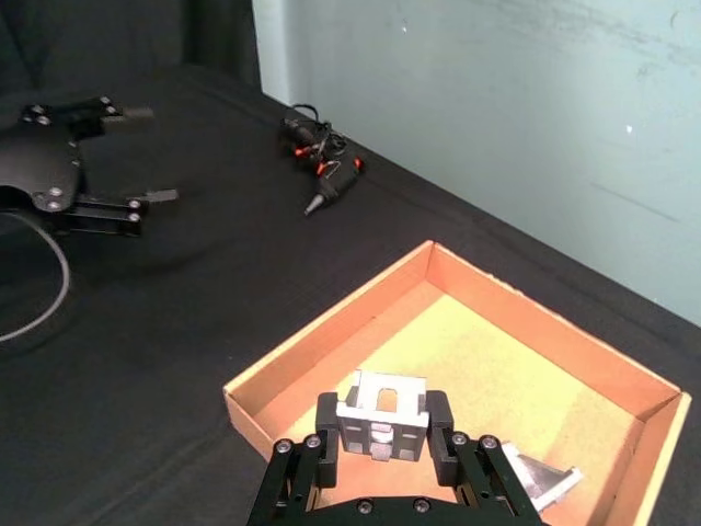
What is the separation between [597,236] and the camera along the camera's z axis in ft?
2.169

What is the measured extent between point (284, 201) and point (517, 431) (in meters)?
0.299

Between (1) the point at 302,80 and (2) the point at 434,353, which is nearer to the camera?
(2) the point at 434,353

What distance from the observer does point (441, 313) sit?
348mm

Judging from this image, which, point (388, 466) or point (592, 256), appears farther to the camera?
point (592, 256)

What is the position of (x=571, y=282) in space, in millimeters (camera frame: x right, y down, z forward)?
(202, 17, 392)

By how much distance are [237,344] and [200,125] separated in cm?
35.6

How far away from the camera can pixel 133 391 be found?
0.900ft

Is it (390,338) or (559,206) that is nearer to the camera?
(390,338)

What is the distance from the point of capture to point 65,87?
623 millimetres

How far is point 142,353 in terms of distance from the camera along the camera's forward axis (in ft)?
0.971

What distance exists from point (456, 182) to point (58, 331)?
68.2 centimetres

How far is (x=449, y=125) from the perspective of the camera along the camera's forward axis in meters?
0.766

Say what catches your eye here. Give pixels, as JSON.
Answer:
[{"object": "silver angle iron", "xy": [381, 413]}]

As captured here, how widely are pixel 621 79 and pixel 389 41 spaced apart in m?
0.397

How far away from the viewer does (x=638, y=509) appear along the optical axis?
21.2cm

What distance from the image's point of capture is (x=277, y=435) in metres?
0.261

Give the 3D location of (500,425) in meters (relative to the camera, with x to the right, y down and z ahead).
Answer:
(0.098, 0.105, 0.280)
